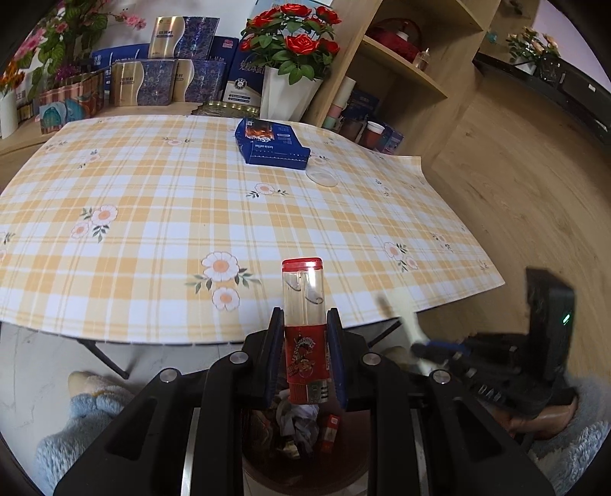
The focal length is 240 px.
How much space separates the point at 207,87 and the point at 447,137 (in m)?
0.93

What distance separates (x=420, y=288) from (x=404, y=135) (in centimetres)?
77.4

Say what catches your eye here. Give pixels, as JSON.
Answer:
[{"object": "bin", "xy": [306, 469]}]

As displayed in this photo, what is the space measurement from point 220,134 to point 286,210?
276 mm

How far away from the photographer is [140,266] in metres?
0.20

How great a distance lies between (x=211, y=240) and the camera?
25.2 cm

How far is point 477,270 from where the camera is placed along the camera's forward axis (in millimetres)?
470

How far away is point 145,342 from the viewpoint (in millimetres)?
154

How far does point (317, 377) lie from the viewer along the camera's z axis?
112 mm

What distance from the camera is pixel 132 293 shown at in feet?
0.57

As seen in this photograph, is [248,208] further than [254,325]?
Yes

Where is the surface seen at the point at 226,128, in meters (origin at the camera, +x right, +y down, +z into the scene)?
(-0.181, -0.292, 0.473)

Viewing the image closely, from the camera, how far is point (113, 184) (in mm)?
246

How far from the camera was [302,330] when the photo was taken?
11.4cm

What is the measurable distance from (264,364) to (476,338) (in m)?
0.23

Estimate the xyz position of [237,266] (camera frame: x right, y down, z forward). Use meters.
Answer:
(-0.070, 0.014, 0.242)

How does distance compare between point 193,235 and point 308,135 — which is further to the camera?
point 308,135
